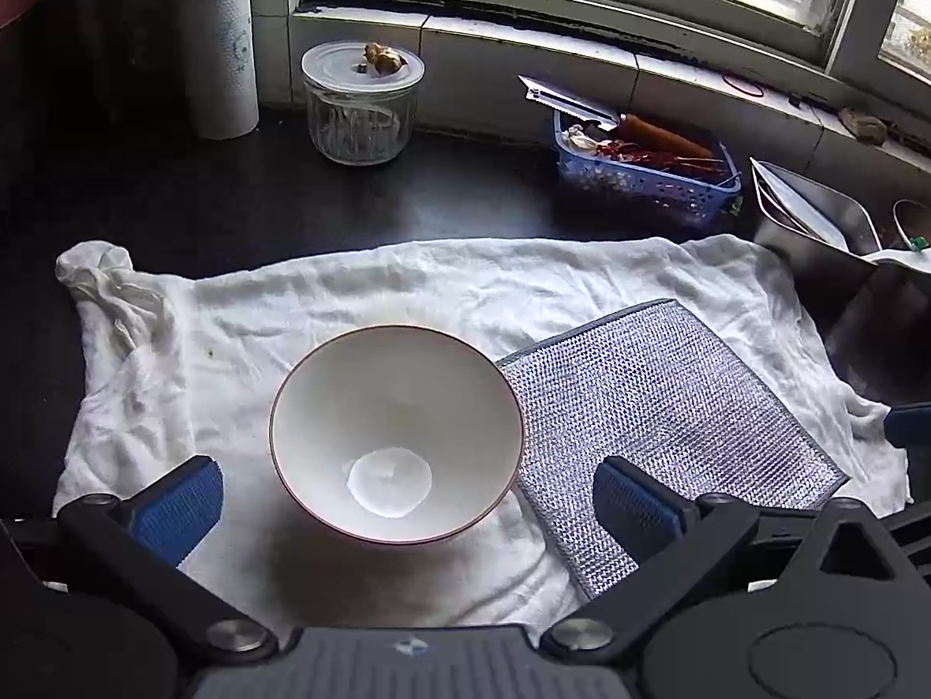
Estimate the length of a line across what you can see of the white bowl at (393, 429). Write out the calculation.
Actual size ≈ 11.4 cm
Edge pixels: (269, 434), (523, 434)
Apparent size = 523 − 269 = 254 px
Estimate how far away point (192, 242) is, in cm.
42.5
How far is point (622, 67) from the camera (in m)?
0.470
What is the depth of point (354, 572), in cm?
26.9
